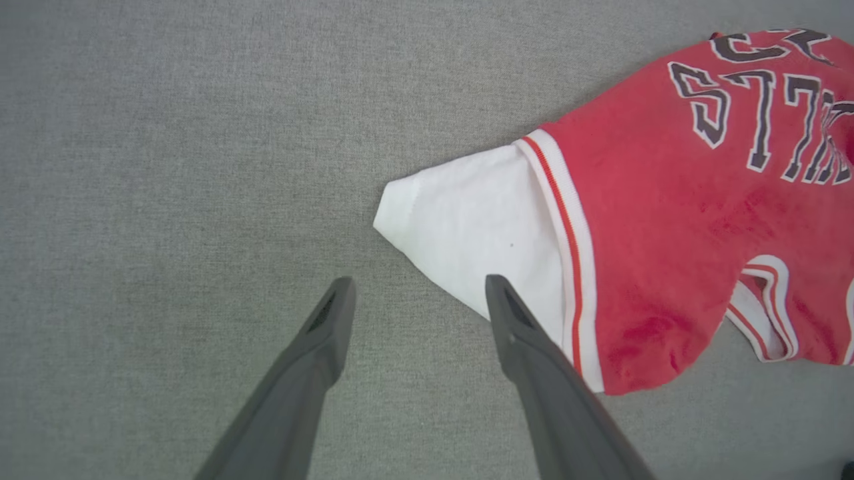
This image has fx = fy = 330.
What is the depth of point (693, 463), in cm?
19.3
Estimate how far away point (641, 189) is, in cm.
15.4
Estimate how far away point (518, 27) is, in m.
0.208
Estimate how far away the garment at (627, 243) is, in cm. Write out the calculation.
Actual size ≈ 15.6 cm
Edges: (608, 90), (646, 387)
Size in the image = sqrt((646 - 608)^2 + (387 - 90)^2) = 299 px
Depth = focal length * actual size / size in the image = 330 * 15.6 / 299 = 17.2 cm
